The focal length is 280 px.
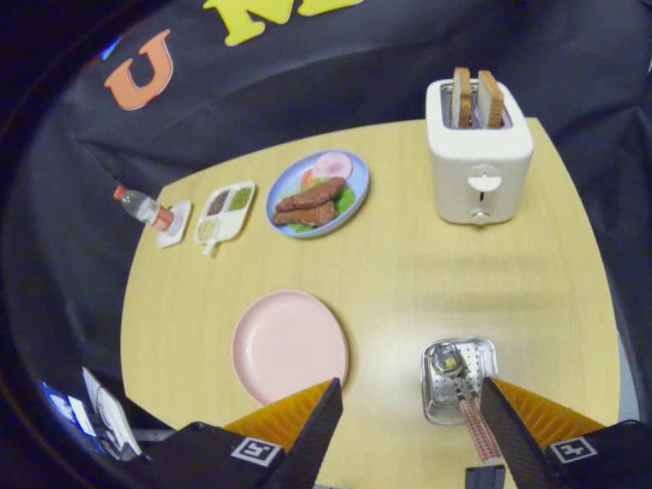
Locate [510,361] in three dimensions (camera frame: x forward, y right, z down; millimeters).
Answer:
(254, 215, 167)

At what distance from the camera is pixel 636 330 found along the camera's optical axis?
33.0 cm

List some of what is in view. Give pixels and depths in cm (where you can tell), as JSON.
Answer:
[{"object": "utensil", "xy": [472, 419]}, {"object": "emptied pink plate", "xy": [288, 346], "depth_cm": 38.6}, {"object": "white toaster", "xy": [477, 154], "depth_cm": 25.1}, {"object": "pale wooden table", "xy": [411, 270], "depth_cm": 37.5}]

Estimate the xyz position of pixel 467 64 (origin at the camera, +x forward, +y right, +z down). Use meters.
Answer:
(0.431, 0.259, -0.480)

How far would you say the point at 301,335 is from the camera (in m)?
0.39

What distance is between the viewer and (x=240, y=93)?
1.957ft

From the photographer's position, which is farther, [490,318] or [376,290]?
[376,290]

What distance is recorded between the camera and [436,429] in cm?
24.9

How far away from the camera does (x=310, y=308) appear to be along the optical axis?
39.5cm

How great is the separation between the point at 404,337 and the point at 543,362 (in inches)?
7.50

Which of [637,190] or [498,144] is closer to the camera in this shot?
[498,144]

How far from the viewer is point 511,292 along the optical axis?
0.980 ft

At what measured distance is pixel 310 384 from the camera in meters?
0.34

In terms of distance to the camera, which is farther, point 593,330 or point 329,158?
point 329,158

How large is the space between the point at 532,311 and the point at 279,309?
36.6 cm

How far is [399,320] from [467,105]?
1.112ft

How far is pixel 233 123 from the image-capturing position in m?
0.69

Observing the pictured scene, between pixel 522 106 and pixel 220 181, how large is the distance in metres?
0.80
